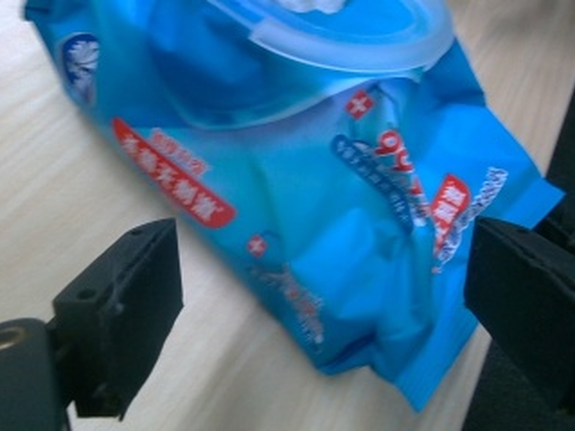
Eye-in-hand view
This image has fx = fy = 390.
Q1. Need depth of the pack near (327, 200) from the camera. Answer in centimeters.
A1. 12.4 centimeters

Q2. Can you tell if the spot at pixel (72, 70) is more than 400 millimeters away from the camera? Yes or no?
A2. No

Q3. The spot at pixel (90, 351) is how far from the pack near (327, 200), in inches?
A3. 3.2 inches

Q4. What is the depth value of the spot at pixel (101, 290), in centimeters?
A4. 6.5 centimeters

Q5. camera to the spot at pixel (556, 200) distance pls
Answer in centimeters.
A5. 15.5 centimeters

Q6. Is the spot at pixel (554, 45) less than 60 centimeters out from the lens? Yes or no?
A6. Yes

